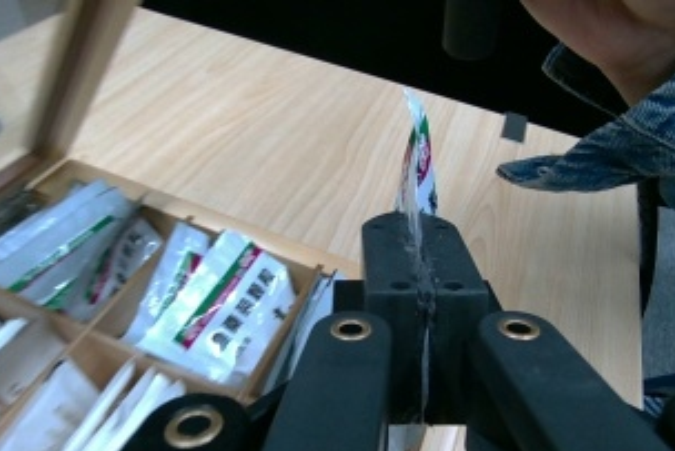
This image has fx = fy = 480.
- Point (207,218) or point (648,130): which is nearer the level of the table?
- Point (207,218).
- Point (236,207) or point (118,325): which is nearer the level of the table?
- Point (236,207).
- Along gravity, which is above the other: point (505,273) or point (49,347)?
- Point (49,347).
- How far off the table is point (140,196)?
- Around 0.075 metres.
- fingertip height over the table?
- Around 0.164 metres.
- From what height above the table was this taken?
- Around 0.249 metres.
